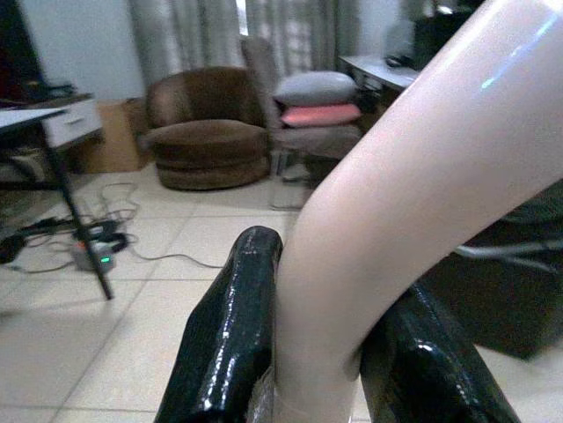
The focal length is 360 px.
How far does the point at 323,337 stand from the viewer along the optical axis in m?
0.07

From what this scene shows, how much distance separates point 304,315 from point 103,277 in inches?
50.58

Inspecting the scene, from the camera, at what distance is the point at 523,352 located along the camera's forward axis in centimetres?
89.6

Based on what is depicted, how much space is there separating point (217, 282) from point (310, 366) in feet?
0.08

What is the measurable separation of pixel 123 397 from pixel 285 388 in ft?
3.32

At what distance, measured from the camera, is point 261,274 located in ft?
0.23

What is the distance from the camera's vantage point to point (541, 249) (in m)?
0.84

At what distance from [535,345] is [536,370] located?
64 millimetres

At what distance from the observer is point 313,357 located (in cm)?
7.1

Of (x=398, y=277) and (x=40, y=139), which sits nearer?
(x=398, y=277)

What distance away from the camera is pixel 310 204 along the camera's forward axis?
7.1 cm

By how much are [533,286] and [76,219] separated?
1.24 metres

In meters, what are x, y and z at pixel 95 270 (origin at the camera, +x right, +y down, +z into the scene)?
(-0.611, 0.205, 1.158)

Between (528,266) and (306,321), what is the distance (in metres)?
0.95

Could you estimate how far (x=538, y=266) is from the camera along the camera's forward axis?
82.0 cm

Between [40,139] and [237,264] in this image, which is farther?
[40,139]

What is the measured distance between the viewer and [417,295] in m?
0.07

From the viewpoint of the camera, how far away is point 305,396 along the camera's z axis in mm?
80

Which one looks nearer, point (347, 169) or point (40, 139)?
point (347, 169)

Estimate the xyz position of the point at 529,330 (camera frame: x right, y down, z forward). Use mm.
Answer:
(599, 296, 869)

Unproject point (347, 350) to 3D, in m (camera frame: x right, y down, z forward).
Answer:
(0.013, 0.028, 0.070)
